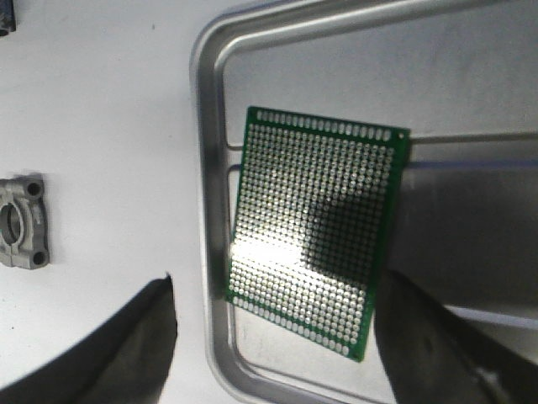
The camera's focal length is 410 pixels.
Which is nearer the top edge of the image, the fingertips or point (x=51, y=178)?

point (x=51, y=178)

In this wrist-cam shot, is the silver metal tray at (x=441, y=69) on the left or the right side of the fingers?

right

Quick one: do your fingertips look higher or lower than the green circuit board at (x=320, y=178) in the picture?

lower

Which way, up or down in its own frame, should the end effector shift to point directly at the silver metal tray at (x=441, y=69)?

up

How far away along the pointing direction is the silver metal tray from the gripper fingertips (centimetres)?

2.7

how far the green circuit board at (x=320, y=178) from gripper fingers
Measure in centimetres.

4.8

